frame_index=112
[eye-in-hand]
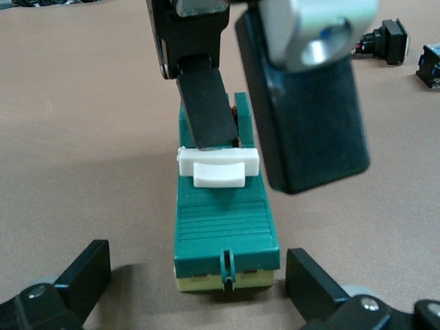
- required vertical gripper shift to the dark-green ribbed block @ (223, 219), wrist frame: up by 0.032 metres
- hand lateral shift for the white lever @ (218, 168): right by 0.009 metres
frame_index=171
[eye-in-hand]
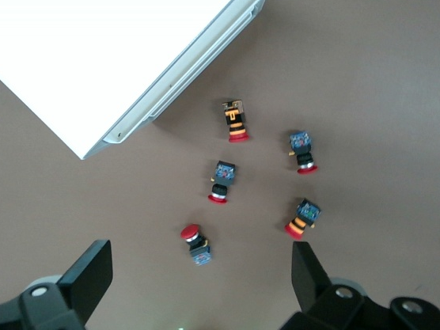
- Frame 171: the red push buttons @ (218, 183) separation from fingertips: 0.420 metres
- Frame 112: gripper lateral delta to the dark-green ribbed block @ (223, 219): right by 0.012 metres
